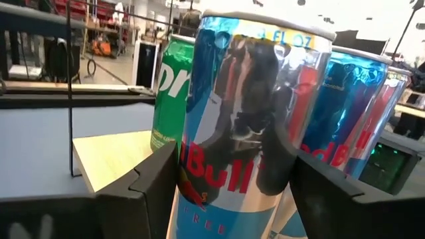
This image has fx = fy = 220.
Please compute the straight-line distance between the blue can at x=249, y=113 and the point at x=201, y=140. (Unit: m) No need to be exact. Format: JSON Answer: {"answer_m": 0.02}
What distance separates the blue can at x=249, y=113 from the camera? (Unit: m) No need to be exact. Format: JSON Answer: {"answer_m": 0.07}
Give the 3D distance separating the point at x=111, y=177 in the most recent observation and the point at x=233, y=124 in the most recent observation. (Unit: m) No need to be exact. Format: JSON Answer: {"answer_m": 0.14}
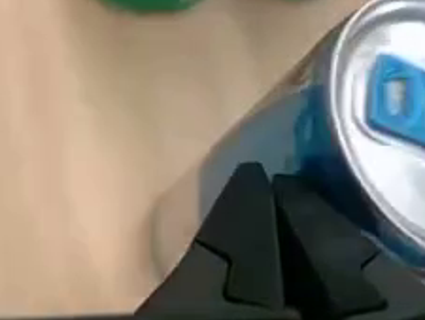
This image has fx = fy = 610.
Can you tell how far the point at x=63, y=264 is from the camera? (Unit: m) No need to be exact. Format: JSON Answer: {"answer_m": 0.21}
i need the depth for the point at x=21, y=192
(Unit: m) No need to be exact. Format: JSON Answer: {"answer_m": 0.22}
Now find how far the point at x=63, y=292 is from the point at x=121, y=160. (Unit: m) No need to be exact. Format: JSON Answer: {"answer_m": 0.05}
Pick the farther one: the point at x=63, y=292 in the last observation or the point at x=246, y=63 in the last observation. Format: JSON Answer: {"answer": "point at x=246, y=63 in the last observation"}
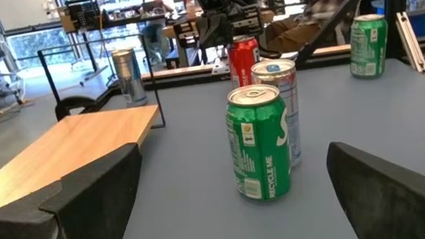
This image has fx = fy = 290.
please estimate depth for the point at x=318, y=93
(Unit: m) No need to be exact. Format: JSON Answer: {"answer_m": 0.59}
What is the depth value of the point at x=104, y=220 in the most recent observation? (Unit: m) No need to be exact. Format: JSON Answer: {"answer_m": 0.08}
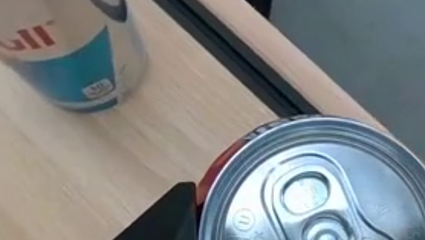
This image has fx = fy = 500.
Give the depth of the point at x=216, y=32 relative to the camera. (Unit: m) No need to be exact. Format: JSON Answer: {"answer_m": 0.22}
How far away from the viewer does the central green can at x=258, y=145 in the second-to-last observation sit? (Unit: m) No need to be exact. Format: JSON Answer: {"answer_m": 0.30}
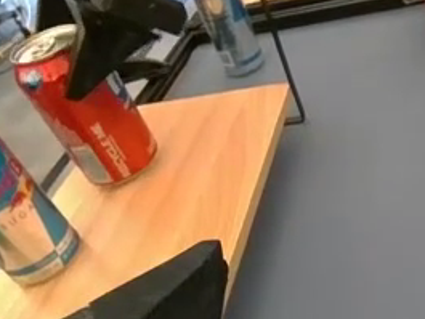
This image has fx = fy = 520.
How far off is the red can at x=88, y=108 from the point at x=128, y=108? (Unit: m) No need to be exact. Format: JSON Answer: {"answer_m": 0.04}
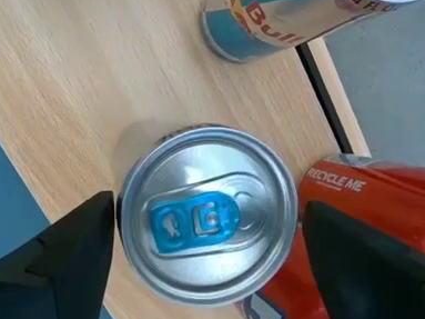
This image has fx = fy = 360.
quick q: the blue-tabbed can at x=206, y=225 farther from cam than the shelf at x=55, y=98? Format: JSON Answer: {"answer": false}
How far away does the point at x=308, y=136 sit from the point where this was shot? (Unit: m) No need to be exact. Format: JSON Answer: {"answer_m": 0.25}
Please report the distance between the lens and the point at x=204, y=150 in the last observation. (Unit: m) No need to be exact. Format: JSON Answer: {"answer_m": 0.10}
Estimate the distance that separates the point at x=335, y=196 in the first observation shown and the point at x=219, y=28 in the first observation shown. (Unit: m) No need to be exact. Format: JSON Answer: {"answer_m": 0.07}
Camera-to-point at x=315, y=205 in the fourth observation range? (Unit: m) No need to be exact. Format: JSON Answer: {"answer_m": 0.09}
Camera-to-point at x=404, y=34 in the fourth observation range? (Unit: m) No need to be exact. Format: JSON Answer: {"answer_m": 1.10}
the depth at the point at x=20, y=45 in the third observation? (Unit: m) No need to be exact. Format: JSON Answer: {"answer_m": 3.93}
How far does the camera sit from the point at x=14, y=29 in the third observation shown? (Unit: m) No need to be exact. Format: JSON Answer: {"answer_m": 3.79}
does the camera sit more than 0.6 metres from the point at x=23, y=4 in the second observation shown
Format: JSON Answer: {"answer": false}
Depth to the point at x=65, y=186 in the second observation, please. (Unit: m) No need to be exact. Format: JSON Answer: {"answer_m": 0.22}
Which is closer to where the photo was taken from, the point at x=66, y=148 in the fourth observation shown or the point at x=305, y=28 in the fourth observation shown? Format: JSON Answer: {"answer": "point at x=66, y=148 in the fourth observation shown"}
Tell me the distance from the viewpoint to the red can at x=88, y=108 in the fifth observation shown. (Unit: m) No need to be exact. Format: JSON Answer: {"answer_m": 0.43}
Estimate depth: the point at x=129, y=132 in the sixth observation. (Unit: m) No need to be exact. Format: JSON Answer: {"answer_m": 0.22}
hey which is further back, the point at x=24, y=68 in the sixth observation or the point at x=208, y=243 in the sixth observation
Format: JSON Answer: {"answer": "point at x=24, y=68 in the sixth observation"}
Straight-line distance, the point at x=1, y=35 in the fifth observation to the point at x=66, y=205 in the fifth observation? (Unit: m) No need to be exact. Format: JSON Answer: {"answer_m": 4.15}
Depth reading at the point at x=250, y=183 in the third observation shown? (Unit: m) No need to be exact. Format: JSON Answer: {"answer_m": 0.33}
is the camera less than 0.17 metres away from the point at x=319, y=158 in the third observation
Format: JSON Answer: {"answer": false}
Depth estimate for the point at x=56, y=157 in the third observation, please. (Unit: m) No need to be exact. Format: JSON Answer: {"answer_m": 0.41}
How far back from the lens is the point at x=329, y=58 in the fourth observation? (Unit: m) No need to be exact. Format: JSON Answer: {"answer_m": 1.09}
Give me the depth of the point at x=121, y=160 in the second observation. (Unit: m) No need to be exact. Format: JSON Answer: {"answer_m": 0.23}
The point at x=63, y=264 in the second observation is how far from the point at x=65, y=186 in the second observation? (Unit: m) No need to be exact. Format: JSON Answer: {"answer_m": 0.03}
